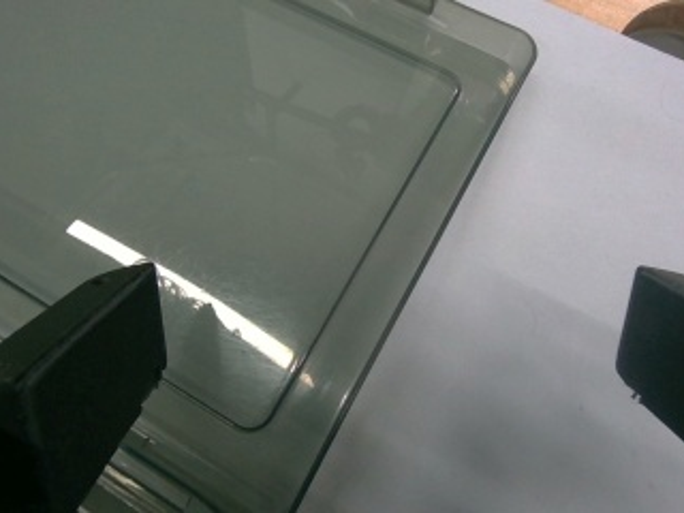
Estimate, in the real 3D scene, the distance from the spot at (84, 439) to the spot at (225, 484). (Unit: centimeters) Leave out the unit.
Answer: 6.3
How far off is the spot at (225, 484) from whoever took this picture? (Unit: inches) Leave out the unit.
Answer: 4.7
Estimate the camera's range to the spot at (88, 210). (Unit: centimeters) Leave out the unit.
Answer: 13.4
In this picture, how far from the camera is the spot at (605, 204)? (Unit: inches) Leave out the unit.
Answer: 5.0
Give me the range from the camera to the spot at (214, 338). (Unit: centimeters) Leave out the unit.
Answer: 12.5
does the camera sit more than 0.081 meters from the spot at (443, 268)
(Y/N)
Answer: Y
